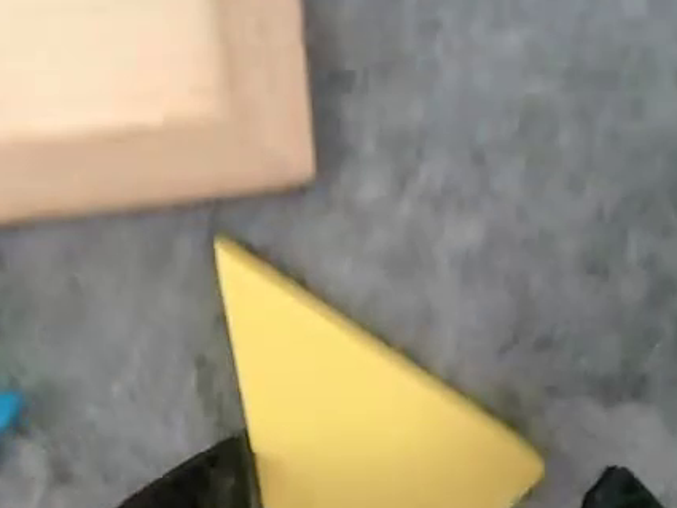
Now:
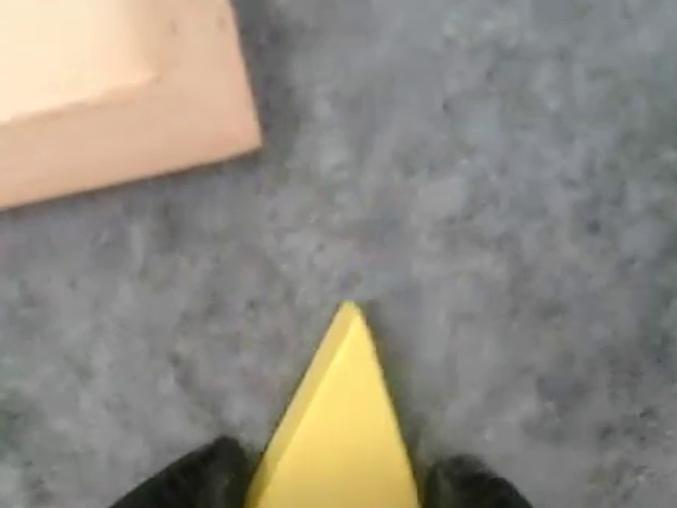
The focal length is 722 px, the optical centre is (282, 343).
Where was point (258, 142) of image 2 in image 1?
[310, 171]
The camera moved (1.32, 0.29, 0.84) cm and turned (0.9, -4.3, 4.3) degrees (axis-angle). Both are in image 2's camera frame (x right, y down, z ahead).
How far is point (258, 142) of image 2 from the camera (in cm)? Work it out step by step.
Match in image 1: (310, 171)
Lens distortion: small
Corrected for the turn = (310, 171) rotated by (-0.9, 4.3, -4.3) degrees = (352, 178)
Shift in x = 352 - 258 = 94 px
Pixels from centre = 352 - 282 = 70 px
Depth = (focal length * move right - pixels from centre * move ahead) / shift = (722 * 1.32 - 70 * 0.84) / 94 = (953.04 - 58.8) / 94 = 894.24 / 94 = 9.5 cm
